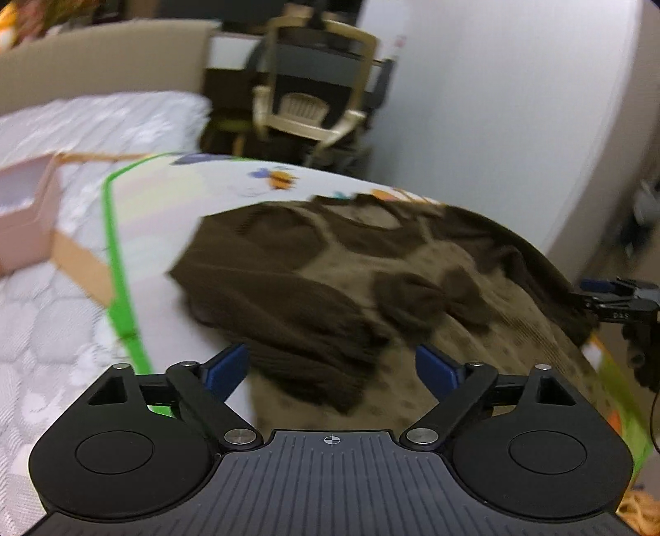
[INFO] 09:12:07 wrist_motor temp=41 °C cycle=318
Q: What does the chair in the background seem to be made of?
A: The pale chair seems to be made of plastic.
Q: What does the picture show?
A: A black gripper with two open fingers faces a brown long-sleeved garment laid on a printed white surface with a green edge, with a bed, a box and chairs around it and another gripper at the right.
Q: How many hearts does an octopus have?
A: Three hearts
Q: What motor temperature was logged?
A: 41 °C
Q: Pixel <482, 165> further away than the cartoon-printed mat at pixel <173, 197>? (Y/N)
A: Y.
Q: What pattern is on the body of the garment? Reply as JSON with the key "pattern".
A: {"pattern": "dark spots"}
